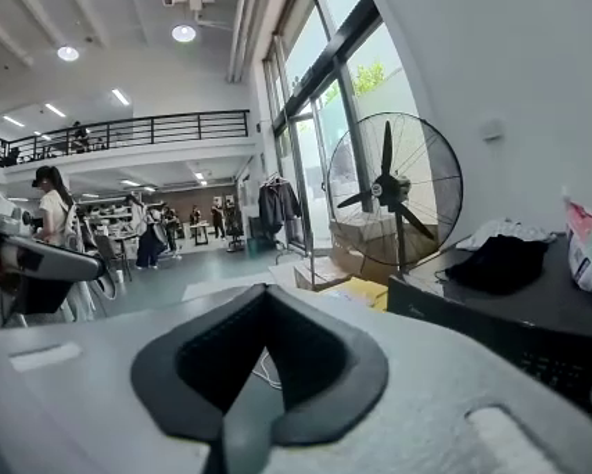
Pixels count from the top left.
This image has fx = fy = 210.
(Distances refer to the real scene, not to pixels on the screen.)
Query: Give me the direct distance from the spot at (444, 161) to the spot at (430, 71). Use a full sentence.
Result: The estimated distance from the spot at (430, 71) to the spot at (444, 161) is 1.7 ft.
Query: Are the camera and the spot at (430, 71) more than 1 ft apart?
Result: yes
Query: Let me check the distance from the spot at (197, 162) to the spot at (338, 132). Use a full sentence.
Result: From the spot at (197, 162) to the spot at (338, 132) it is 11.8 ft.
Query: Is the spot at (222, 31) nearer the camera than the spot at (338, 132), or is it the reverse? Use a full sentence.
Result: Between the spot at (222, 31) and the spot at (338, 132), the lens is nearest to the spot at (338, 132).
Query: Estimate the real-world distance between the spot at (93, 200) and the spot at (222, 31). Use a full sentence.
Result: From the spot at (93, 200) to the spot at (222, 31) it is 17.5 ft.
